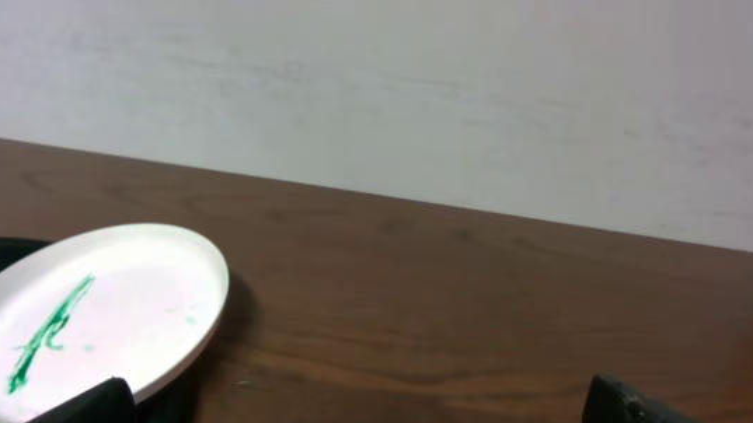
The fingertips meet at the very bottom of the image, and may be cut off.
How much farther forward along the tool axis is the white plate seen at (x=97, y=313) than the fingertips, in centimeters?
20.2cm.

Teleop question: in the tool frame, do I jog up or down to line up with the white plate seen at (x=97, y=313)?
Down.

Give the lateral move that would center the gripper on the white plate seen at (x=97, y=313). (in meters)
Left 0.182m.

